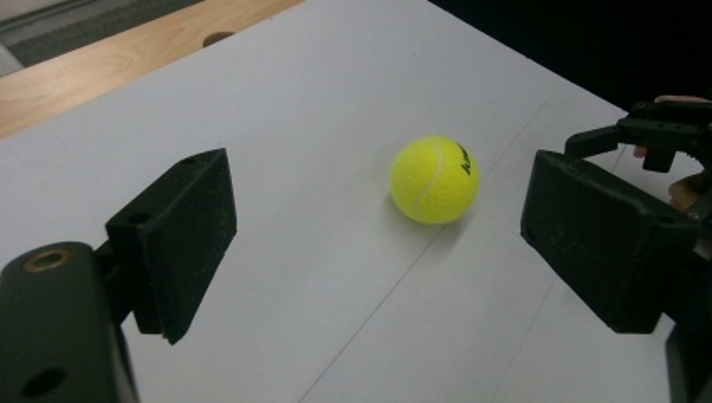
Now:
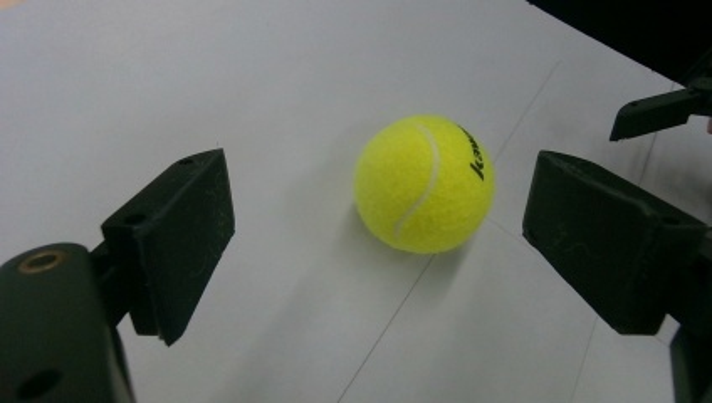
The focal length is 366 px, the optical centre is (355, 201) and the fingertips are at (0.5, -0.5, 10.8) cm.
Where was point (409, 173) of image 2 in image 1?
[423, 168]
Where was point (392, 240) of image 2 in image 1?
[412, 213]
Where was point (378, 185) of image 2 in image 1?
[405, 176]
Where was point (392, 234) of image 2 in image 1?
[412, 207]
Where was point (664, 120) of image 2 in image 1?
[599, 147]
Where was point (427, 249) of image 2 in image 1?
[435, 219]
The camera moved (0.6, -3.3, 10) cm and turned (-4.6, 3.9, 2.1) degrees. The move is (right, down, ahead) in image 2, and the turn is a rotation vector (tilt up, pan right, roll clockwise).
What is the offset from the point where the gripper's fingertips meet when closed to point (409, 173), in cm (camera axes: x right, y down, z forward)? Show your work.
Match in image 1: (423, 168)
Lens distortion: small
With the camera's turn undone = (423, 168) rotated by (4.6, -3.9, -2.1) degrees = (396, 137)
Disparity in y = 137 - 173 = -36 px
Pixels from centre = 137 - 201 = -64 px
Depth = (focal length * move down - pixels from centre * move ahead) / disparity = (366 * (-3.3) - (-64) * 10) / (-36) = (-1207.8 - (-640)) / (-36) = -567.8 / (-36) = 15.8 cm
Right of the camera = (x - centre x) * depth / focal length = (409 - 355) * 15.8 / 366 = 2.3 cm
Down from the camera = (y - centre y) * depth / focal length = (173 - 201) * 15.8 / 366 = -1.2 cm
Offset = (right, down, depth) - fingertips = (2.3, -1.2, 15.8) - (0.5, -0.5, 10.8) = (1.8, -0.7, 5.0) cm
Between the fingers? no
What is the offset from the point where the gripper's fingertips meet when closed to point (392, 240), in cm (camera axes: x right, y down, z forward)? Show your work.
Match in image 1: (412, 213)
Lens distortion: small
With the camera's turn undone = (412, 213) rotated by (4.6, -3.9, -2.1) degrees = (387, 182)
Disparity in y = 182 - 240 = -58 px
Pixels from centre = 182 - 201 = -19 px
Depth = (focal length * move down - pixels from centre * move ahead) / disparity = (366 * (-3.3) - (-19) * 10) / (-58) = (-1207.8 - (-190)) / (-58) = -1017.8 / (-58) = 17.5 cm
Right of the camera = (x - centre x) * depth / focal length = (392 - 355) * 17.5 / 366 = 1.8 cm
Down from the camera = (y - centre y) * depth / focal length = (240 - 201) * 17.5 / 366 = 1.9 cm
Offset = (right, down, depth) - fingertips = (1.8, 1.9, 17.5) - (0.5, -0.5, 10.8) = (1.3, 2.4, 6.7) cm
Between the fingers? no
